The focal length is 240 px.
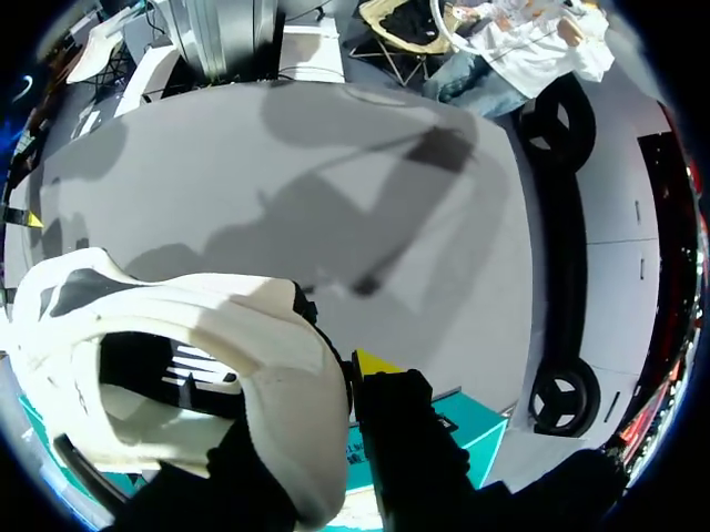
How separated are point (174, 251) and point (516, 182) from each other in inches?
29.09

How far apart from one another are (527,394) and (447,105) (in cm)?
265.3

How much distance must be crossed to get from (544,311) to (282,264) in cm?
242.2

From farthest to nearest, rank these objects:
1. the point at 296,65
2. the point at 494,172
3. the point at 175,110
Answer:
the point at 296,65, the point at 494,172, the point at 175,110

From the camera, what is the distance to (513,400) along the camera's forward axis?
0.46 meters

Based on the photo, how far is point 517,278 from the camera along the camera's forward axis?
0.45m

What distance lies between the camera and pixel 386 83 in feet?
4.03

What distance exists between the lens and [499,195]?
0.44m

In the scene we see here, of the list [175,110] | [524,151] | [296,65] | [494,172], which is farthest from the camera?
[524,151]

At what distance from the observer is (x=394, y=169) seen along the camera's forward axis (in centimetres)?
36.5

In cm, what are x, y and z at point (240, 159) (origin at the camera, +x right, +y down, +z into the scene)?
(-16.0, -16.0, 30.2)

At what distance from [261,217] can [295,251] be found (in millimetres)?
69

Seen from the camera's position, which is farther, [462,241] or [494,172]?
[494,172]

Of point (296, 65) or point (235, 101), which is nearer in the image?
point (235, 101)

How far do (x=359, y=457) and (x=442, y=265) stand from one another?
33.8cm

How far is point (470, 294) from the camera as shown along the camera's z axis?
0.40m

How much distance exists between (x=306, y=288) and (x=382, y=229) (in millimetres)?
144

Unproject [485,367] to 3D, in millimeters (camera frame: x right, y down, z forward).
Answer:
(305, 225, 417)

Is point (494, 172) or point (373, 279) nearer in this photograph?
point (373, 279)

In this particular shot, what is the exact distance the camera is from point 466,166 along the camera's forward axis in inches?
16.18

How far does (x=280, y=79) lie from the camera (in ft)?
1.70

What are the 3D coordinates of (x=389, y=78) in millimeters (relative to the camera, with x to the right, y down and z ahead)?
(301, -1309, 1238)

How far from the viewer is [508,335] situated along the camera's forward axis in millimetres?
440
